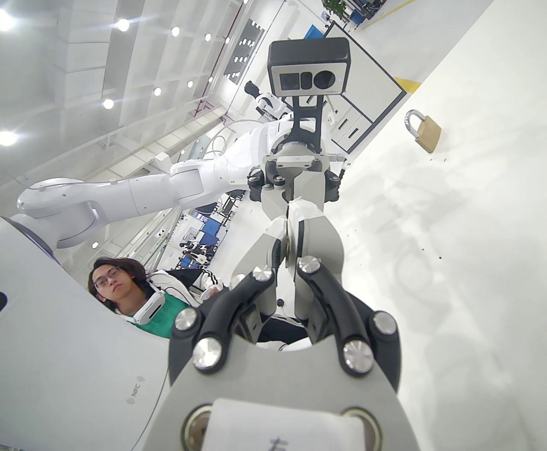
Which is the more distant of pixel 421,275 and the brass padlock at pixel 428,131?
the brass padlock at pixel 428,131
Estimate the distance between the camera and pixel 192,89. In centimetres, please.
about 564.1 centimetres
what's the real distance pixel 398,177 to the brass padlock at pixel 428,131
In centimetres, please.
about 7.7 centimetres
